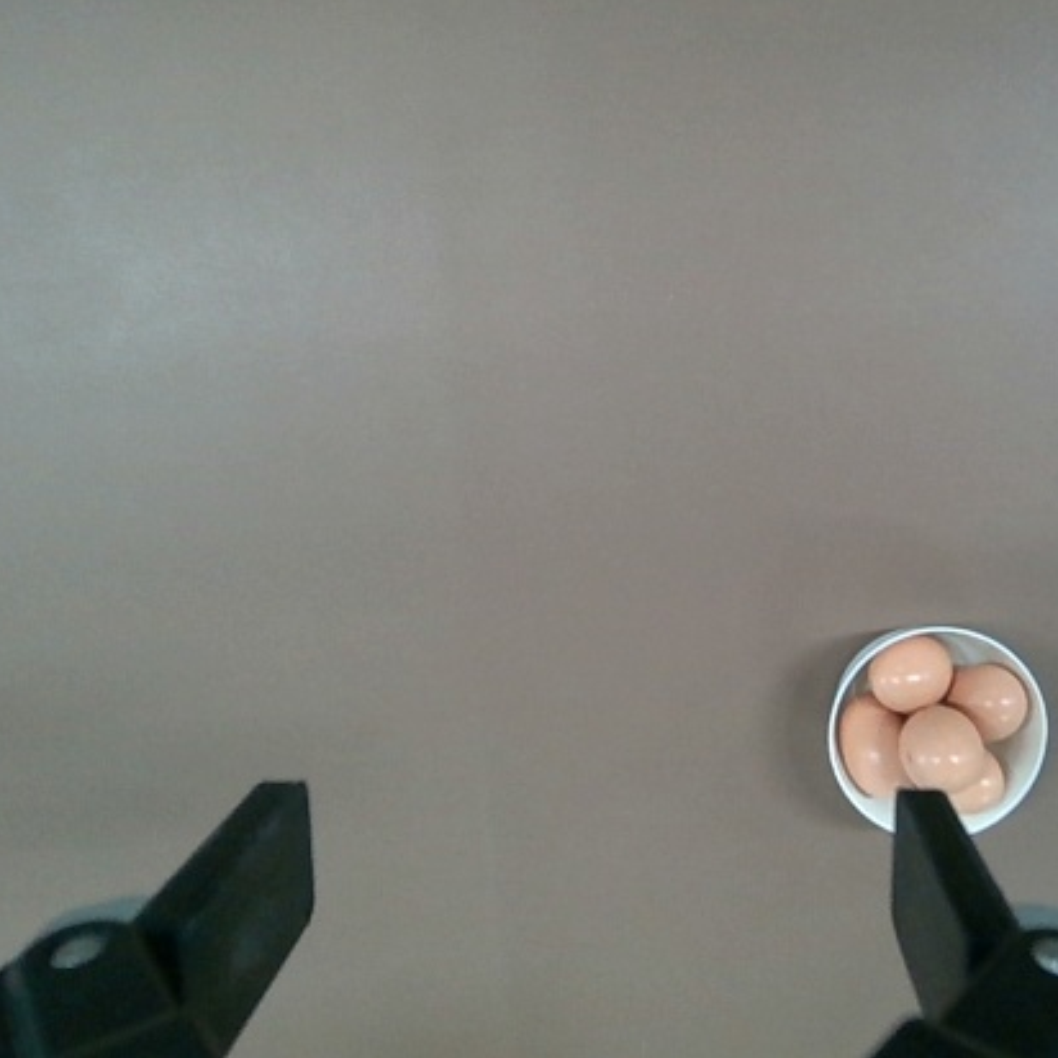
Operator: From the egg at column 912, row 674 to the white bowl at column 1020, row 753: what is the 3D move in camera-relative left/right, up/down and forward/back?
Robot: right 2.5 in, down 1.9 in, forward 0.7 in
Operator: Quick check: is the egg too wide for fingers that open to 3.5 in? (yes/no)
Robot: no
